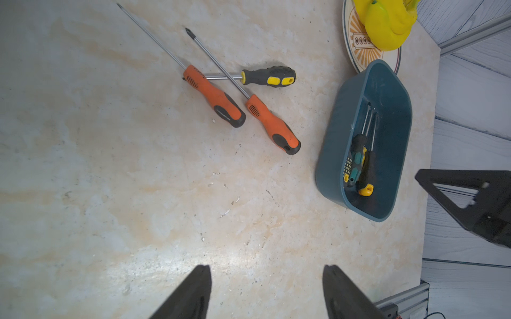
* **the black grip at x=277, y=76 left-right relation to gripper:** Right.
* **the thick orange screwdriver at x=226, y=108 offset left or right of the jaws:** 4.1 cm left.
* **Euclidean distance to the black-handled screwdriver at x=366, y=183 from fingertips:** 30.9 cm.
* **wrist cam up-down from the tool axis to the thick orange screwdriver at x=226, y=108:** 5.1 cm up.
* **wrist frame vert delta from the tool axis to the black grip at x=277, y=76:** 8.1 cm up.
